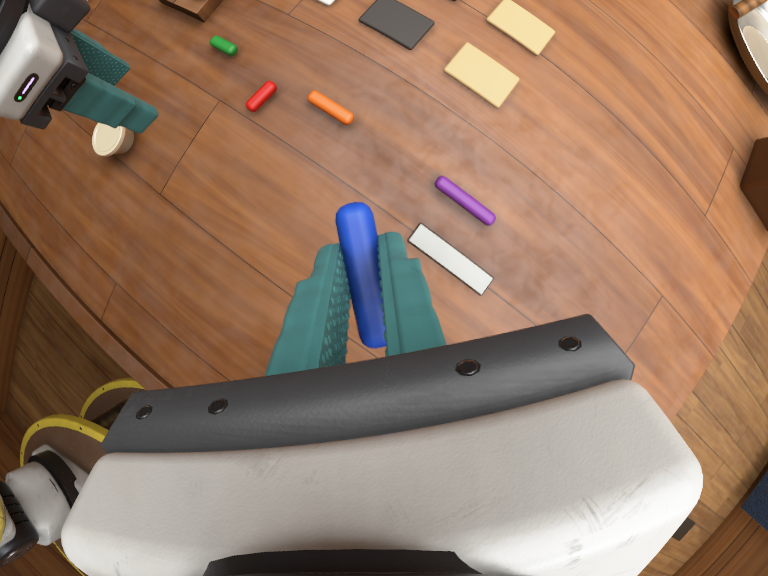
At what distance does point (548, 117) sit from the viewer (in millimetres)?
453

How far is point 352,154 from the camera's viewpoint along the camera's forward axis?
1.537 ft

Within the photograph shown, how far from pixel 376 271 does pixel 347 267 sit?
0.01 metres

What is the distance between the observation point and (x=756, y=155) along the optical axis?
419mm

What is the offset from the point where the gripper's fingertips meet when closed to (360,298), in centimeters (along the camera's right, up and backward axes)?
(-0.1, -1.8, 1.1)

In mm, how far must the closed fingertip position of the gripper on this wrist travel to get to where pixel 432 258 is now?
301

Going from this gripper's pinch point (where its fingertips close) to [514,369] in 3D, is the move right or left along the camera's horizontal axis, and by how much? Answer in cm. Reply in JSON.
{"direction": "right", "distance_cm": 3.3}

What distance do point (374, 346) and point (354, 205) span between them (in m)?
0.07

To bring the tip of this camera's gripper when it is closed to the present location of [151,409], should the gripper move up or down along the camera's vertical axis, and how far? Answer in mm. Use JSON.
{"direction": "down", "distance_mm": 41}

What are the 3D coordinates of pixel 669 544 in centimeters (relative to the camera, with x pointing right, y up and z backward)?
(172.9, -155.3, -149.3)

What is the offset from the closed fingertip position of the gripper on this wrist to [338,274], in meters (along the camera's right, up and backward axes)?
(-0.009, -0.008, 0.029)

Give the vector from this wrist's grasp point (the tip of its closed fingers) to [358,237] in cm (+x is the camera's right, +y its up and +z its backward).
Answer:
(-0.2, 0.9, 1.5)

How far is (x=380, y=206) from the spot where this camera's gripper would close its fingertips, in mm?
304

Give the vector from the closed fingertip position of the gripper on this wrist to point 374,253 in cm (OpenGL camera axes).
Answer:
(0.5, 0.2, 1.3)

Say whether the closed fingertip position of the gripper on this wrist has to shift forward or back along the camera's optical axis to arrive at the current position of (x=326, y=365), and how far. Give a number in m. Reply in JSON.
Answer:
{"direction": "back", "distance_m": 0.079}

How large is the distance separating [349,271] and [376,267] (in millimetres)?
12

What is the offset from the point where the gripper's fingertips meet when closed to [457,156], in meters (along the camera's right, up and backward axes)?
(0.104, 0.155, -0.280)

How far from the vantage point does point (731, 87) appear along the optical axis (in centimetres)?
42.5

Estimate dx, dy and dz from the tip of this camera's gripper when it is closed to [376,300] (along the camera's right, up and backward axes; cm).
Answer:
(0.6, -1.9, 1.2)

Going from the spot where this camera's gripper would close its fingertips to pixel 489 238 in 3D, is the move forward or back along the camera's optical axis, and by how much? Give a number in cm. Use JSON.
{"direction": "forward", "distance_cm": 29.2}
